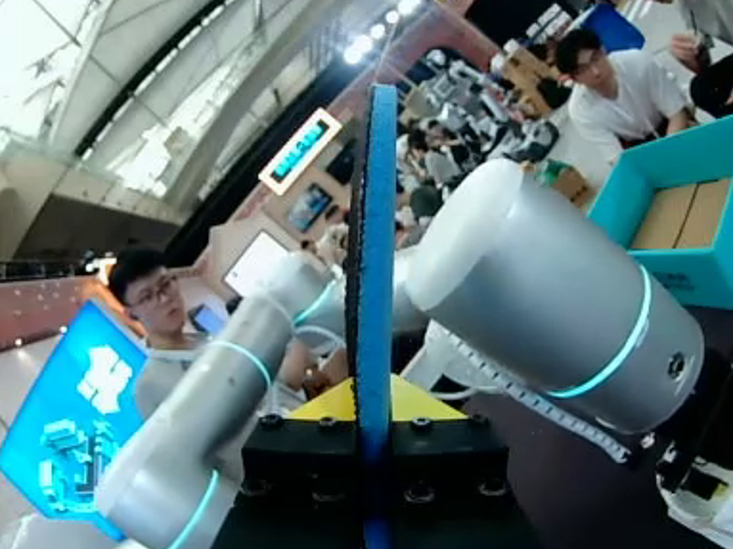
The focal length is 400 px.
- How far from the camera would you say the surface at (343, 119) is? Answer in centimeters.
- Depth: 701.3 cm.
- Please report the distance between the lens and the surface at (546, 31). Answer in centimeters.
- Looks like 513.0 cm.
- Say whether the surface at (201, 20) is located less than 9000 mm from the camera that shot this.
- yes
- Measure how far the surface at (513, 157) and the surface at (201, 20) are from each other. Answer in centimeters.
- Estimated: 498.9 cm.
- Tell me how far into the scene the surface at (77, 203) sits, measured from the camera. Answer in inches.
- Its depth is about 191.7 in.
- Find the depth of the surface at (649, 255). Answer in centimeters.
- Maybe 50.1 cm.
